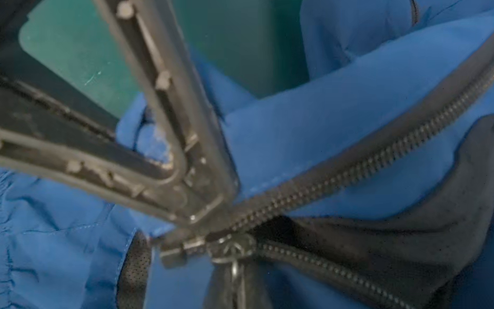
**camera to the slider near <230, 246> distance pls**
Approximately 94 mm

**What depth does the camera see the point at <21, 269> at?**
Approximately 245 mm

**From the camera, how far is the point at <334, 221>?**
Approximately 109 mm

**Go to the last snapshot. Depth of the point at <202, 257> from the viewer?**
Approximately 99 mm

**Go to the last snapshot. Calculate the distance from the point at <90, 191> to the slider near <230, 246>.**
Approximately 36 mm

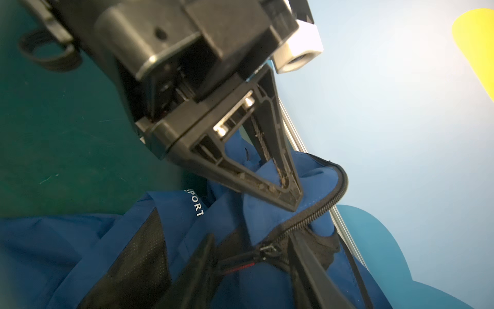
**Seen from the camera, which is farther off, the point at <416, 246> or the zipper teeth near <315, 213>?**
The point at <416, 246>

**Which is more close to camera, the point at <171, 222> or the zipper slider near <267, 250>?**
The zipper slider near <267, 250>

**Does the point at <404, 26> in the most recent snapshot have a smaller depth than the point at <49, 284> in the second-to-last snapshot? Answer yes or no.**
No

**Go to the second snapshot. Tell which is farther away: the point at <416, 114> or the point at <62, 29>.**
The point at <416, 114>

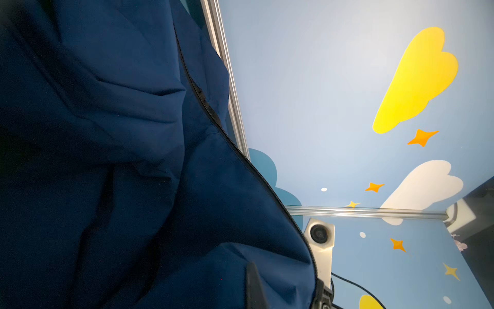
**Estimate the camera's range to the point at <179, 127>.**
Approximately 182 mm

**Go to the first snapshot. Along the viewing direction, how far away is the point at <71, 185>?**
Approximately 77 mm

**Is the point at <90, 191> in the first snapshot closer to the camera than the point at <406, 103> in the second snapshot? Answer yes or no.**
Yes

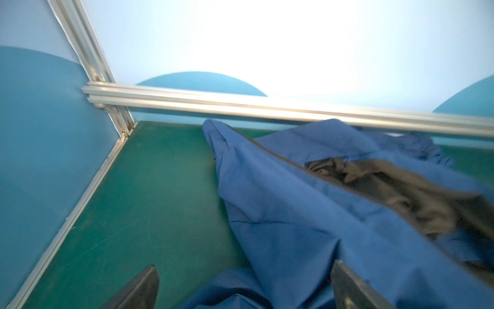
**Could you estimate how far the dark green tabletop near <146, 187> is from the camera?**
Approximately 319 mm

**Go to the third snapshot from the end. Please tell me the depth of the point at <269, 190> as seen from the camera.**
Approximately 102 mm

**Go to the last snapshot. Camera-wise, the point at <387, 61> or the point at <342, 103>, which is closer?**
The point at <387, 61>

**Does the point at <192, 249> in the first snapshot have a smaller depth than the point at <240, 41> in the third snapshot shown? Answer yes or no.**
Yes

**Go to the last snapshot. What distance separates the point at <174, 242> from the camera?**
Approximately 265 mm

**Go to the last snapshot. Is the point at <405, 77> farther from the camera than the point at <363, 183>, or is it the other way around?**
The point at <405, 77>

